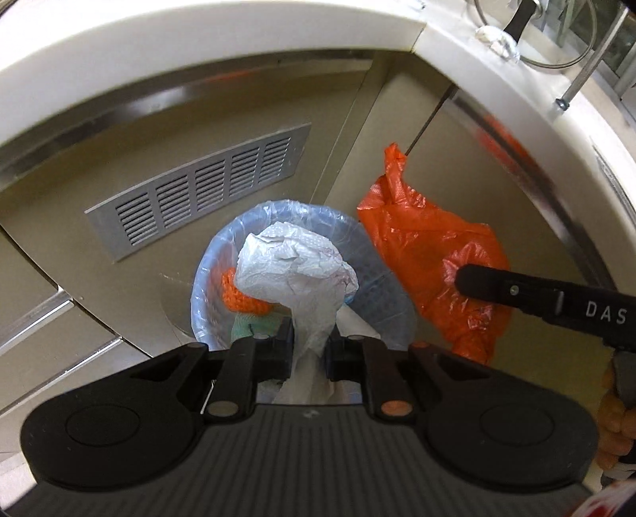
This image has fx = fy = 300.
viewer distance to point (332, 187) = 467 millimeters
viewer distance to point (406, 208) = 201 millimeters
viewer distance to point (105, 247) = 217 millimeters
